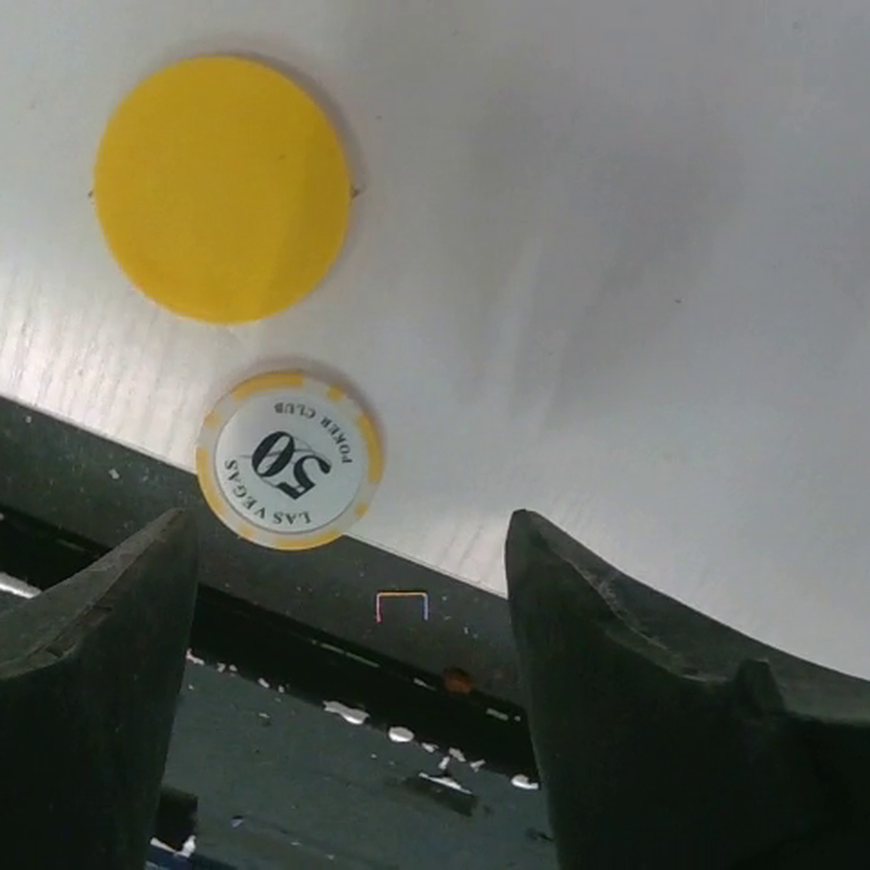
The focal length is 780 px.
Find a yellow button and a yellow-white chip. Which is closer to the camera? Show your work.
Yellow button: pixel (222, 198), depth ≈ 15.1 cm
Yellow-white chip: pixel (292, 463), depth ≈ 17.1 cm
Compare the depths: 15.1 < 17.1
Closer: yellow button
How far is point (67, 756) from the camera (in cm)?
8.1
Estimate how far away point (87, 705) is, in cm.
8.6
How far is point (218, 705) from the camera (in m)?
0.189
